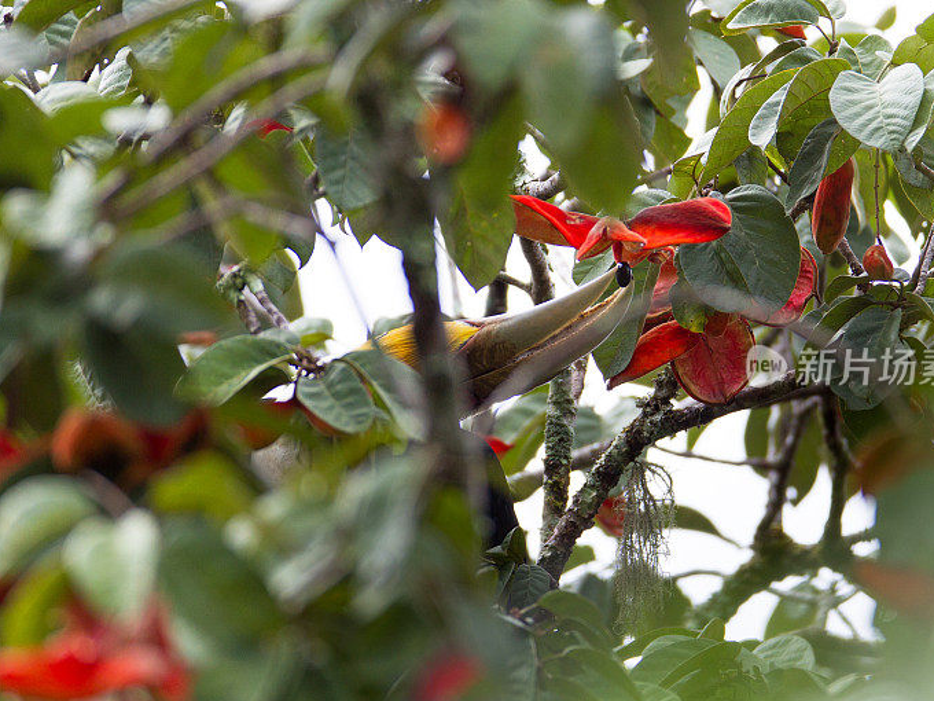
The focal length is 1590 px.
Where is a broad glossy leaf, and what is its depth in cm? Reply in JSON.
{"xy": [746, 257], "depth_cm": 106.6}
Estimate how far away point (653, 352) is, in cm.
114.1
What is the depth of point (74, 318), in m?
0.64
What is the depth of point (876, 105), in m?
1.06
